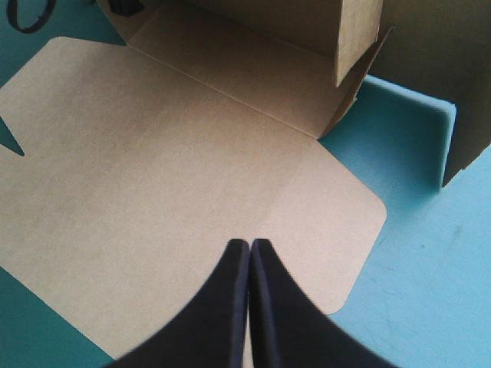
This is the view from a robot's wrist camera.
What's the sideways correction so the jaws line up with the cover at <337, 218>?
Answer: 3.6 inches right
How far is the cover at <337, 218> in front of your fingers, counting only the gripper's forward direction?
Answer: roughly 9.2 inches
